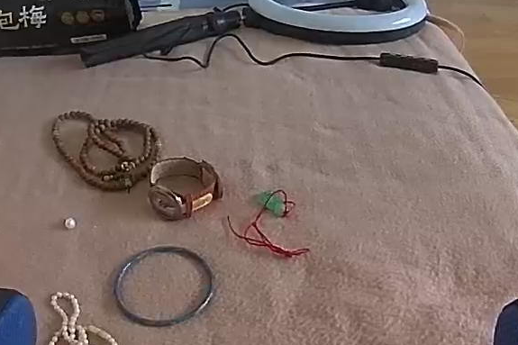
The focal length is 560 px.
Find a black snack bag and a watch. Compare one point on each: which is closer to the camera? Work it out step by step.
Black snack bag: pixel (45, 3), depth ≈ 64.4 cm
Watch: pixel (182, 189), depth ≈ 45.9 cm
Depths: 45.9 < 64.4
Closer: watch
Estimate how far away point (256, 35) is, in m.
0.71
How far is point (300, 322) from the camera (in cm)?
34.8
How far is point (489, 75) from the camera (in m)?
1.29
